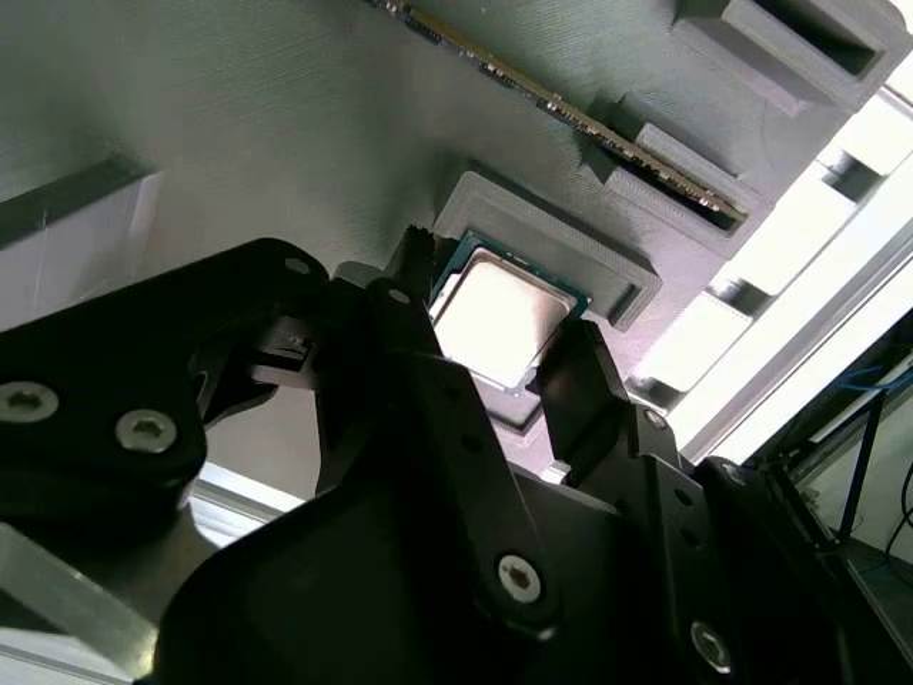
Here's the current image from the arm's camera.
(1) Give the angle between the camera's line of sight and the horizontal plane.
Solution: 56°.
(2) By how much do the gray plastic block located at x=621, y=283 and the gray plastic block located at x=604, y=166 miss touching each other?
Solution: 0.4 inches.
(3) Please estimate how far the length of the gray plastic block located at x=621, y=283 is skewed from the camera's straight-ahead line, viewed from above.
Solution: 63°.
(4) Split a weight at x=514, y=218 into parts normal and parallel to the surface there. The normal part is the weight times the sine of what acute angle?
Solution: 83°.
